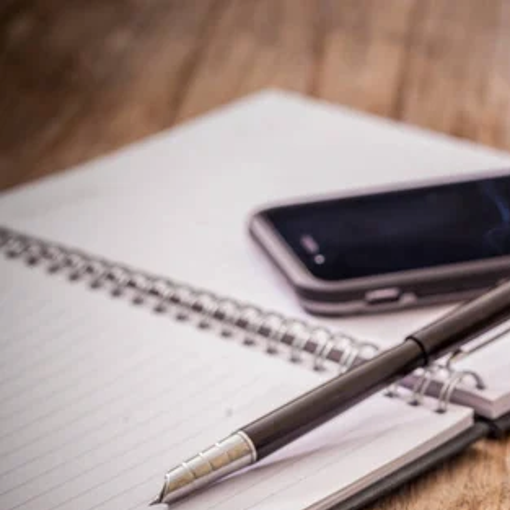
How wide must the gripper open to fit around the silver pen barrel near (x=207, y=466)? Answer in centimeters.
0.8 cm.
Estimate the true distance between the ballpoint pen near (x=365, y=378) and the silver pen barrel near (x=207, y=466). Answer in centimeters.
5.0 cm.
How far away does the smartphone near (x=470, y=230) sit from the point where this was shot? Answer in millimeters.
579 mm.
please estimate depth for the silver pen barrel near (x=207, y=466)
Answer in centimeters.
46.5 cm.
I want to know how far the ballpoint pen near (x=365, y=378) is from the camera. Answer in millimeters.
490 mm.
